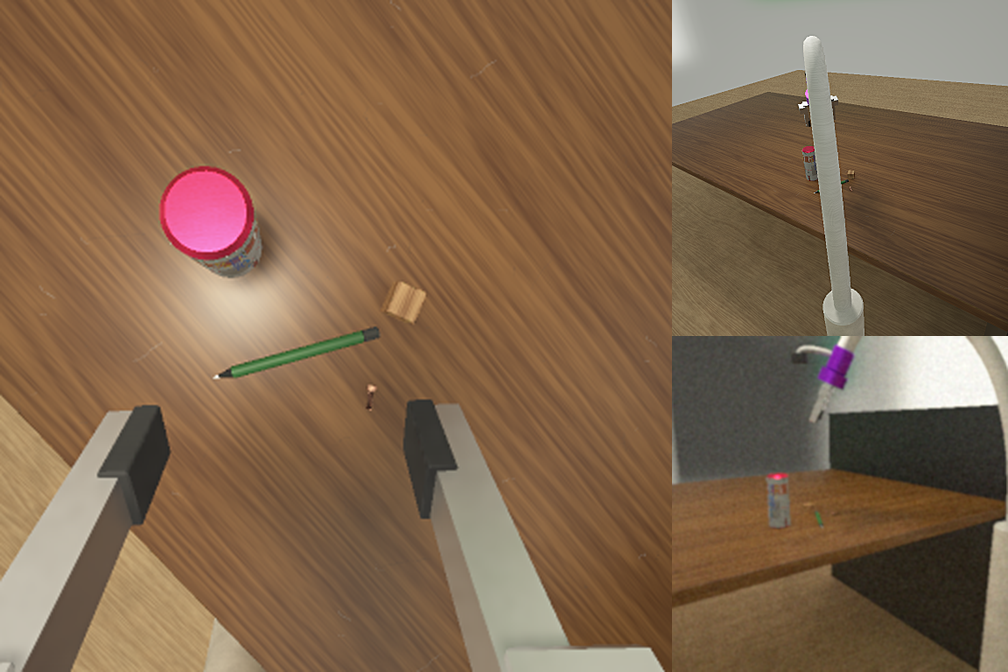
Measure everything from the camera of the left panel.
How much does the wrist need to advance for the fingertips to be even with the can, in inches? Just the number.

6.0

Would lining up on the can mean heading right? Answer yes or no.

No

please estimate depth for the block
Use inches. Just the number.

14.9

would 15 inches of forward travel leave the gripper short of the pen
Answer yes or no.

No

Which way should the end effector shift to line up with the block, left or right?

right

